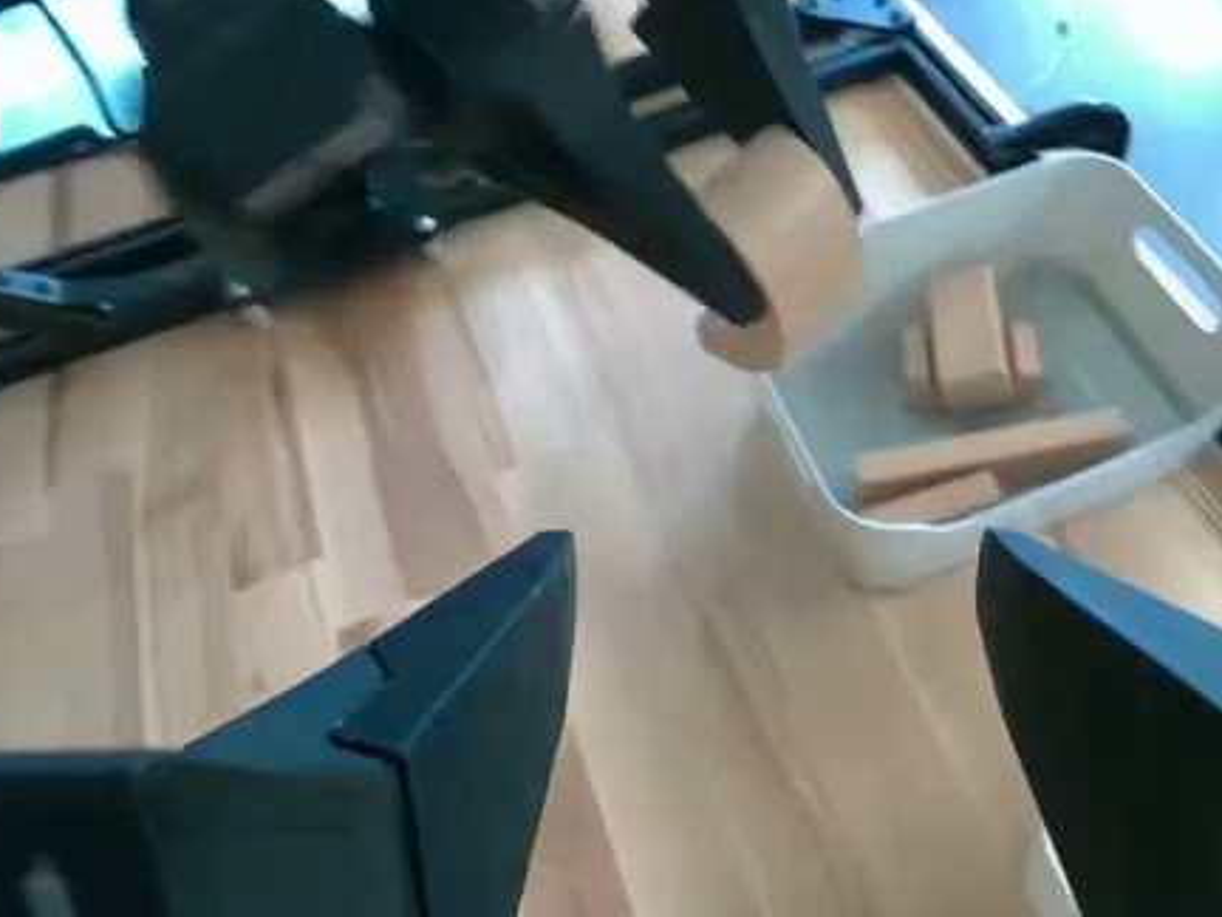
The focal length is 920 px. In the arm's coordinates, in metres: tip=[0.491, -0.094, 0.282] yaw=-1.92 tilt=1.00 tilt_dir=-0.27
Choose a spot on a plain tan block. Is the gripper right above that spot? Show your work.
Plain tan block: at (974, 369)
Spot straight below the gripper: (822, 914)
Offset right in the image ~ 0.083 m
Offset up in the image ~ 0.208 m
Image right, in the arm's axes = (cos(yaw), sin(yaw)) = (cos(-1.92), sin(-1.92)) = (-0.342, -0.940)
Image up, in the arm's axes = (-sin(yaw), cos(yaw)) = (0.940, -0.342)
Move = offset right * image right + offset up * image up = 0.083 * (-0.342, -0.940) + 0.208 * (0.940, -0.342) = (0.167, -0.149) m
Goal = tip + move = (0.491, -0.094) + (0.167, -0.149) = (0.658, -0.243) m
Distance to move = sqrt(0.167**2 + (-0.149)**2) = 0.224 m
Lined up (within 0.02 m)? 0.224 >= 0.02, so no
